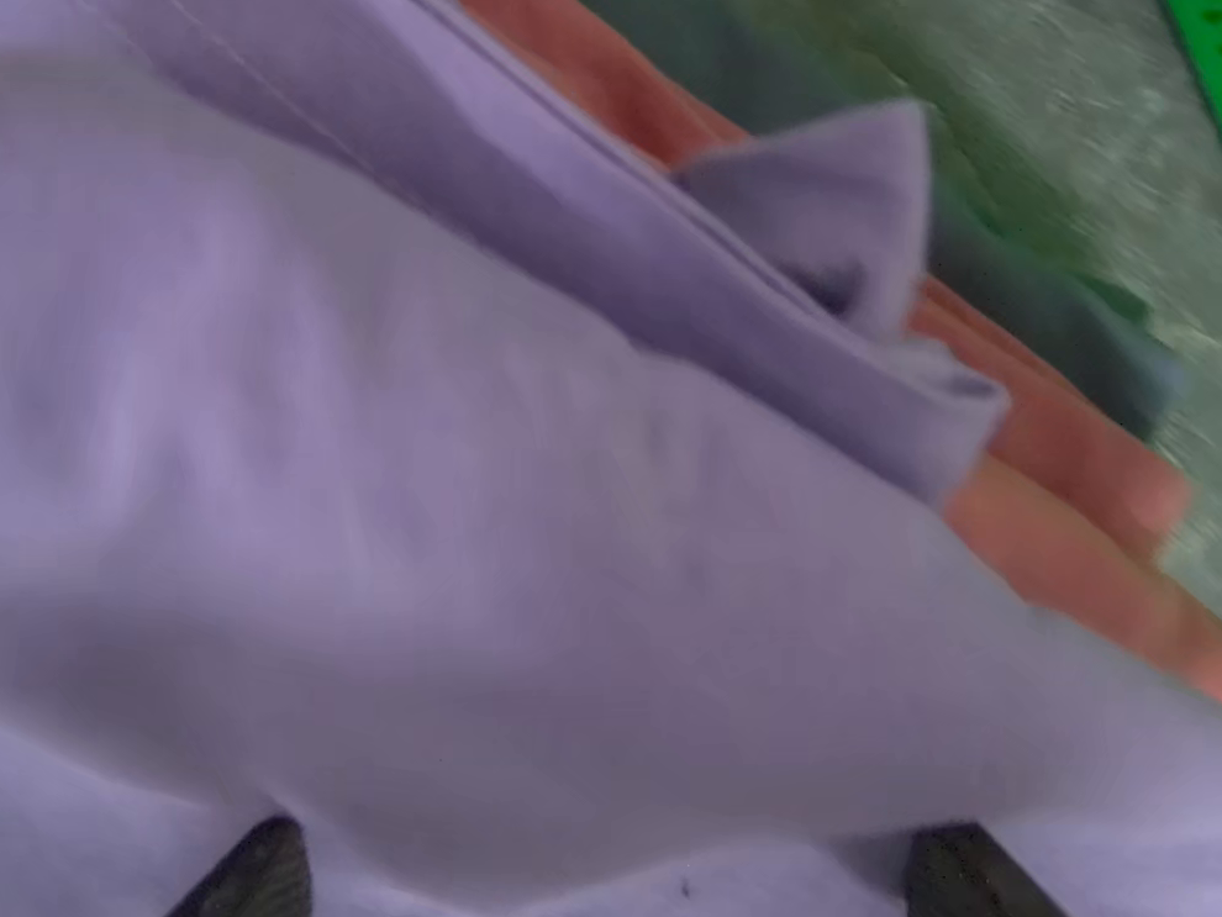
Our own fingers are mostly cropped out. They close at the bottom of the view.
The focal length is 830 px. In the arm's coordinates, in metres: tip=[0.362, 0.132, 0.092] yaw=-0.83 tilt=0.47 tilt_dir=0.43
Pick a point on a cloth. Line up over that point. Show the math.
Cloth: at (689, 30)
Where the gripper would land: (544, 656)
Error right in the image ≈ 0.025 m
Error up in the image ≈ 0.113 m
Image right, in the arm's axes = (cos(yaw), sin(yaw)) = (cos(-0.83), sin(-0.83)) = (0.675, -0.738)
Image up, in the arm's axes = (-sin(yaw), cos(yaw)) = (0.738, 0.675)
Move = error right * image right + error up * image up = 0.025 * (0.675, -0.738) + 0.113 * (0.738, 0.675) = (0.100, 0.058) m
Goal = tip + move = (0.362, 0.132) + (0.100, 0.058) = (0.462, 0.190) m
Length of the move = sqrt(0.100^2 + 0.058^2) = 0.116 m
Already lined up (within 0.02 m)? 0.116 >= 0.02, so no
